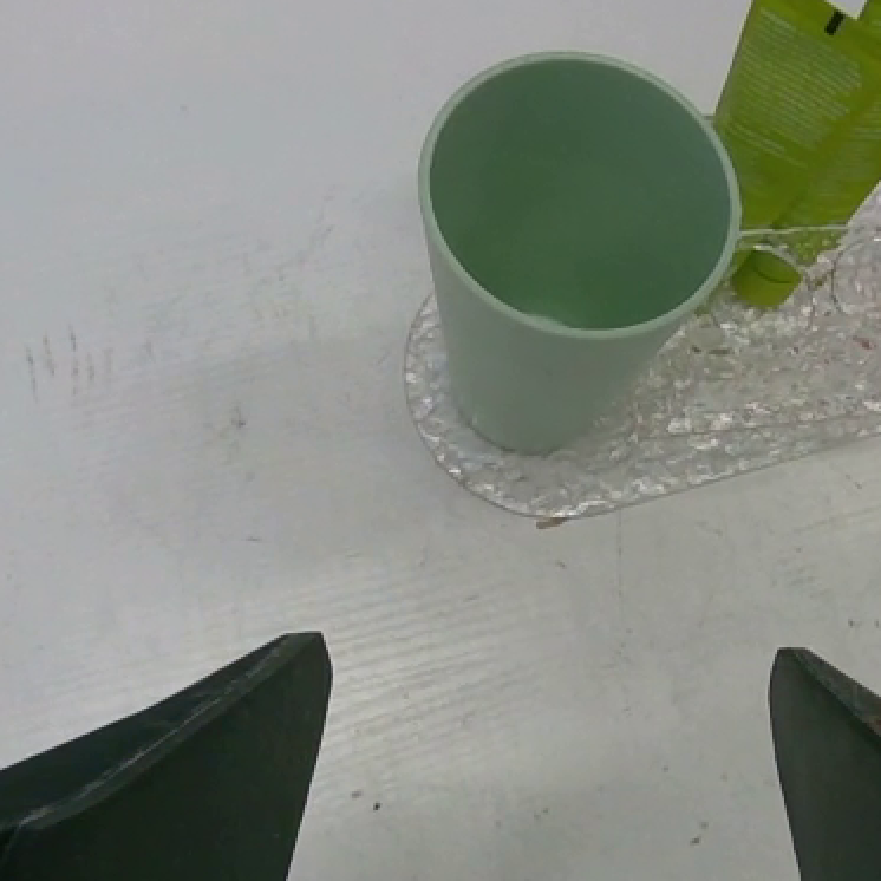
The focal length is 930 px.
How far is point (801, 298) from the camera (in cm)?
40.1
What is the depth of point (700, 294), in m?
0.245
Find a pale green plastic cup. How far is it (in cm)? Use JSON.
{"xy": [577, 190], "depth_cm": 30.2}
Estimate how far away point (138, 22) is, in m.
0.377
